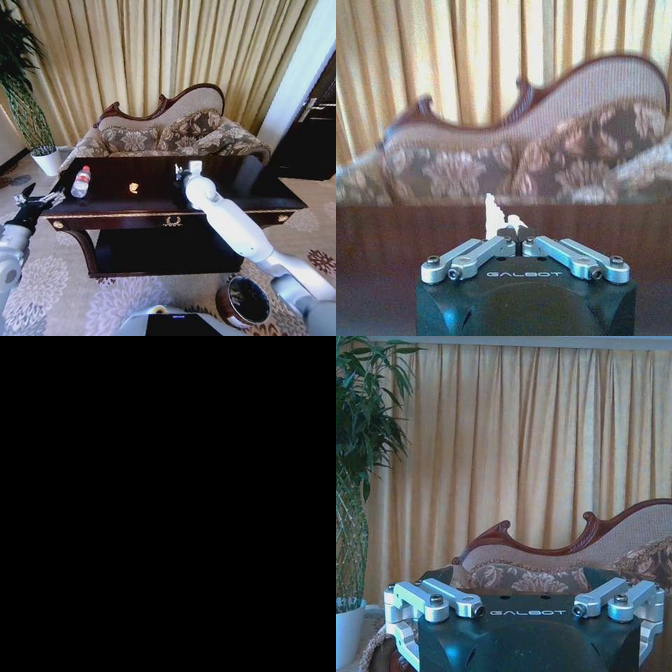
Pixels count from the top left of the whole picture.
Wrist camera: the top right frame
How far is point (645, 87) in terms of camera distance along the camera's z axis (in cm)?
144.4

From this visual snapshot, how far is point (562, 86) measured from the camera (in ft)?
5.018

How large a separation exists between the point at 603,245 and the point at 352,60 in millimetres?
2304

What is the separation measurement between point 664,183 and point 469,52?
1.598 m

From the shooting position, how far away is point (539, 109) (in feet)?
5.112

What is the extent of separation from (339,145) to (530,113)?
1.667 m

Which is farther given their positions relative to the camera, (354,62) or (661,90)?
(354,62)

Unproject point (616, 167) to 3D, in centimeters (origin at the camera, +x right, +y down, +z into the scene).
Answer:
(53.3, -0.5, 130.2)

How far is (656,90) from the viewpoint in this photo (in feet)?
4.785

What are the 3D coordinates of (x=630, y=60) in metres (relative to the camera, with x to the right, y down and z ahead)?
(0.672, -0.572, 1.456)

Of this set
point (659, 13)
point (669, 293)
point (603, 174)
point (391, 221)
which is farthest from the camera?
point (659, 13)

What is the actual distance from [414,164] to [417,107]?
395mm

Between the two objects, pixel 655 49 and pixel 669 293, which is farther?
pixel 655 49

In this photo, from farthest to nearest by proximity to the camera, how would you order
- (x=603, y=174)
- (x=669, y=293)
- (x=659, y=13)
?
(x=659, y=13)
(x=603, y=174)
(x=669, y=293)

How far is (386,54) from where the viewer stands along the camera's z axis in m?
2.017

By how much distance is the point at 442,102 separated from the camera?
2113mm

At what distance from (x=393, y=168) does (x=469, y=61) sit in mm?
1059

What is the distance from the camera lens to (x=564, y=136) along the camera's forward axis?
1349mm

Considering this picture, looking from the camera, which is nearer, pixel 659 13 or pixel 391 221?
pixel 391 221

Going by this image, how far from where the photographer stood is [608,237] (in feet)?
1.146

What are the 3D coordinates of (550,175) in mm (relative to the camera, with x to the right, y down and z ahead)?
(225, 36, 1331)

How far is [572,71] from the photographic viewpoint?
1.507 m

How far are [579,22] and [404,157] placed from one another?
149.5 centimetres
